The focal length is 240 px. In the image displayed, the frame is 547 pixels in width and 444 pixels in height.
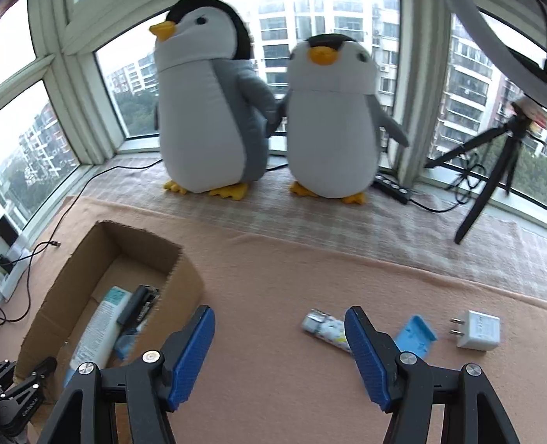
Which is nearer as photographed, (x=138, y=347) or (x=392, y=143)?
(x=138, y=347)

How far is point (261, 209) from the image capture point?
323mm

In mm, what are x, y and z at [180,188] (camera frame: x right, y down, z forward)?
(-151, -57, 370)

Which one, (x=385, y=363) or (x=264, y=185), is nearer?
(x=385, y=363)

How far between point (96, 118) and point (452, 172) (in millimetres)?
791

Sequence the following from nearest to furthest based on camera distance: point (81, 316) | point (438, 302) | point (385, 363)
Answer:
point (385, 363), point (438, 302), point (81, 316)

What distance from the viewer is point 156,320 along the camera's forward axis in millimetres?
165

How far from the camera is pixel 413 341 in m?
0.170

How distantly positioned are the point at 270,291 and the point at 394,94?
1.038 ft

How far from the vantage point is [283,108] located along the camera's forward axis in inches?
10.82

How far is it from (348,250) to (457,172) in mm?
264

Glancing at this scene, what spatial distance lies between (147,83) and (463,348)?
69.5 centimetres

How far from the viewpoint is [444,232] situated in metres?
0.264

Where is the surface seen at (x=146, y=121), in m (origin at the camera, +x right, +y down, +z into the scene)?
(-0.313, -0.257, 0.502)

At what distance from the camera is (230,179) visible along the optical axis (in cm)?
33.4

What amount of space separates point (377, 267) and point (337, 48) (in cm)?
23.8

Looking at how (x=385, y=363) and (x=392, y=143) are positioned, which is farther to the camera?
(x=392, y=143)

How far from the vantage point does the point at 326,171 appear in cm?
28.4

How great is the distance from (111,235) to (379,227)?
0.348 metres

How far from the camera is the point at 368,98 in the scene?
222 millimetres

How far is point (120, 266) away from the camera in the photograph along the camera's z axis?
272mm

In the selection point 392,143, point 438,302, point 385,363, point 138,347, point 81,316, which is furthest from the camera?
point 392,143

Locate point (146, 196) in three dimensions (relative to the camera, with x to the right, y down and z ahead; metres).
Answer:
(-0.226, -0.050, 0.387)
